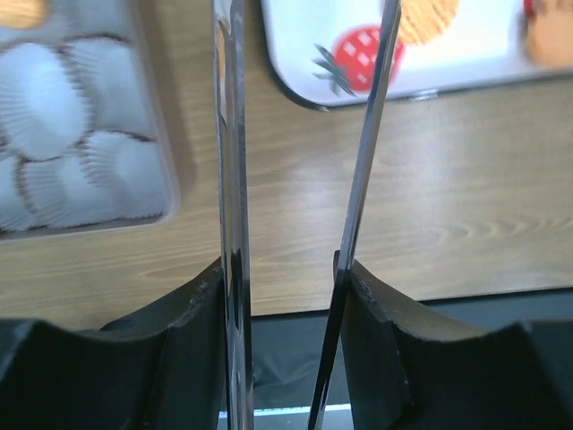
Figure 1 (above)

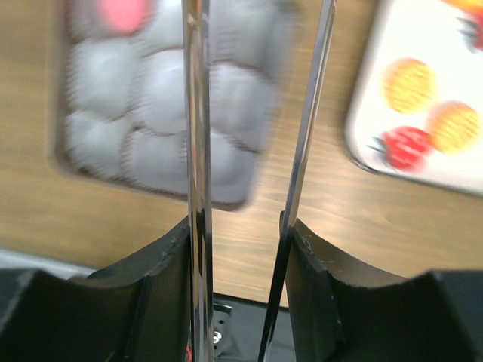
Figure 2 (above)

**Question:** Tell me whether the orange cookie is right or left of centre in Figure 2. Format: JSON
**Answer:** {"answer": "right"}

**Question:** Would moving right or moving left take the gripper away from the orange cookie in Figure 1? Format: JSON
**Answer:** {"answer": "left"}

